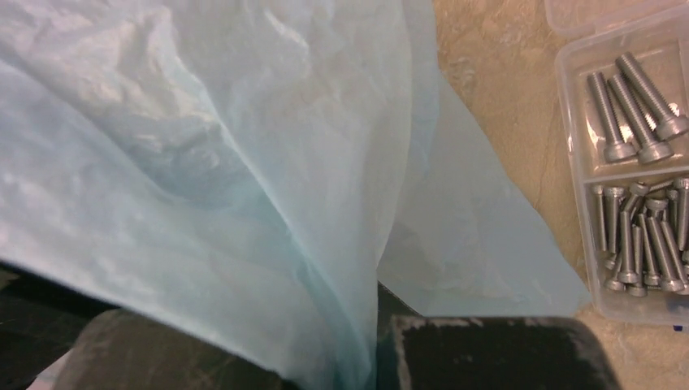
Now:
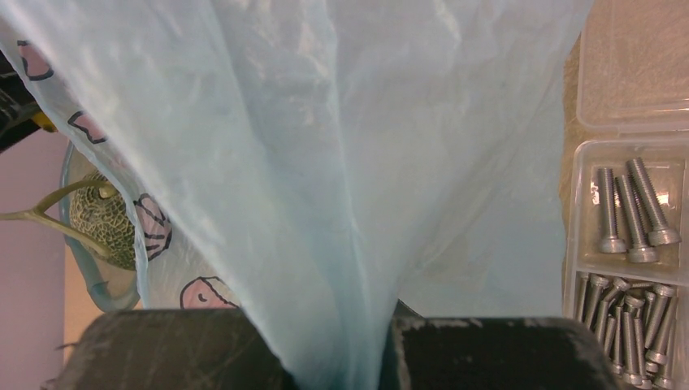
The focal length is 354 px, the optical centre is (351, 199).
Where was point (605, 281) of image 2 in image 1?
[621, 190]
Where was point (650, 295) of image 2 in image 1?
[672, 193]
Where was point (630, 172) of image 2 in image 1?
[622, 70]
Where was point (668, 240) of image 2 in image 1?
[677, 130]
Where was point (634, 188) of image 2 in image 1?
[629, 86]
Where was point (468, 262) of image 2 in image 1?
[475, 209]
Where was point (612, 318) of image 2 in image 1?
[636, 227]
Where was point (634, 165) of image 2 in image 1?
[624, 61]
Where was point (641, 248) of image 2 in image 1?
[651, 145]
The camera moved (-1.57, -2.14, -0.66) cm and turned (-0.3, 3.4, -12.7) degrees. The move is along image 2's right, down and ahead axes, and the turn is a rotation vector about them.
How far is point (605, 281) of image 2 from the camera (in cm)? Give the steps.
Match in image 1: (621, 190)
Lens distortion: small
Without the rotation = (621, 190) rotated by (0.3, -3.4, 12.7) degrees = (585, 243)
Parallax in y = 243 - 281 = -38 px
Pixels from centre = 243 - 199 = 44 px
Depth = (focal length * move down - pixels from centre * move ahead) / parallax = (354 * (-2.14) - 44 * (-0.66)) / (-38) = (-757.56 - (-29.04)) / (-38) = -728.52 / (-38) = 19.2 cm
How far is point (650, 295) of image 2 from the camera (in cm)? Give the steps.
Match in image 1: (672, 193)
Lens distortion: small
Without the rotation = (672, 193) rotated by (0.3, -3.4, 12.7) degrees = (630, 256)
Parallax in y = 256 - 295 = -39 px
Pixels from centre = 256 - 199 = 57 px
Depth = (focal length * move down - pixels from centre * move ahead) / parallax = (354 * (-2.14) - 57 * (-0.66)) / (-39) = (-757.56 - (-37.62)) / (-39) = -719.94 / (-39) = 18.5 cm
